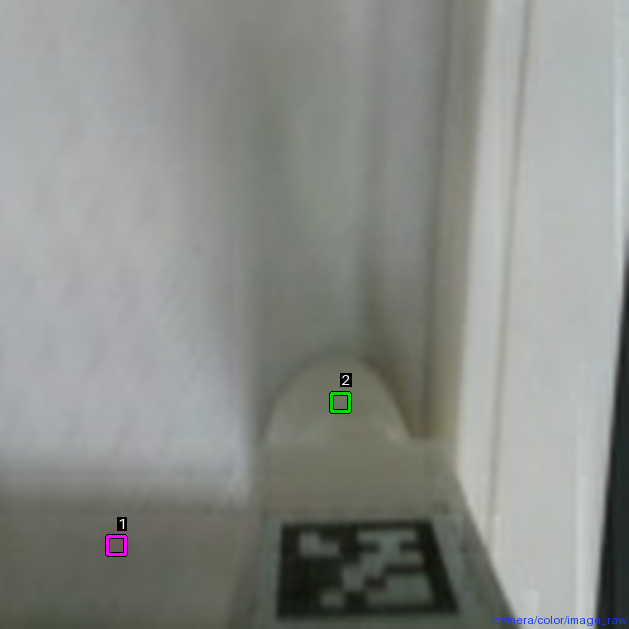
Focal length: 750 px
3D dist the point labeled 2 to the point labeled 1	2.0 inches
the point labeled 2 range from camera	5.5 inches
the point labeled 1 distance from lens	6.1 inches
